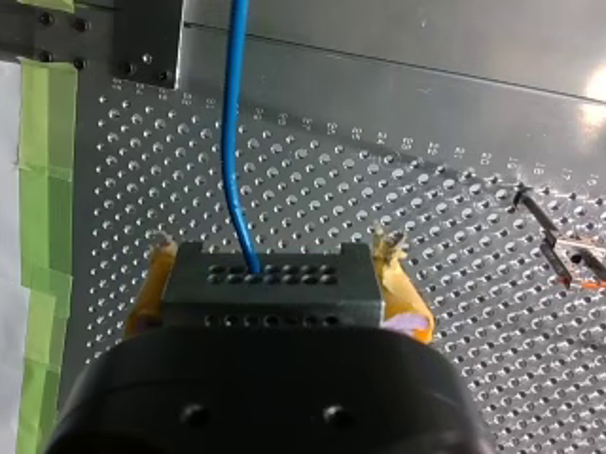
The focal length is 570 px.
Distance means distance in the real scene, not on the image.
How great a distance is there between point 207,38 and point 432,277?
278mm

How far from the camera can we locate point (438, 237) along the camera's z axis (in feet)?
1.617

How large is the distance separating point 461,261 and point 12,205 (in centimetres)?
42.7

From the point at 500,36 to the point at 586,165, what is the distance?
12.0 cm

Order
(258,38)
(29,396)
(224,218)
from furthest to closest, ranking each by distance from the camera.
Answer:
1. (29,396)
2. (224,218)
3. (258,38)

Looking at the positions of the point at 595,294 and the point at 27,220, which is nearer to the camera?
the point at 595,294

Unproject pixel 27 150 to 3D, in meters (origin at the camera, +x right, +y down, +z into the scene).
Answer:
(-0.260, -0.072, 0.530)

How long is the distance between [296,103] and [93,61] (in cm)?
18.0

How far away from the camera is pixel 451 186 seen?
479 millimetres

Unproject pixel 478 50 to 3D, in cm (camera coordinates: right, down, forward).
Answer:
(13.2, -13.4, 44.5)

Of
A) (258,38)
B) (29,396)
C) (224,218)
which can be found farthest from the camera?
(29,396)

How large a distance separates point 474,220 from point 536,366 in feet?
0.485

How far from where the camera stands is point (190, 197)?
51.3 centimetres

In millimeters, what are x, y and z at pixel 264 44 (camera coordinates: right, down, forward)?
(-31, -147, 463)

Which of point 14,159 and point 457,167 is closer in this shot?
point 457,167

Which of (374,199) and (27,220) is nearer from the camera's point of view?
(374,199)

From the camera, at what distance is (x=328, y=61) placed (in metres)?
0.461

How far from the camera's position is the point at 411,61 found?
0.454 metres

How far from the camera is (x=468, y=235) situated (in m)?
0.489

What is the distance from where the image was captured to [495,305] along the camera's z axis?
1.653 feet

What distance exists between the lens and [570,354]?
509 millimetres

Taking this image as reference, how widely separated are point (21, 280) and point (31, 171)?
12.0 centimetres

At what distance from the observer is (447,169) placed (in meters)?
0.474
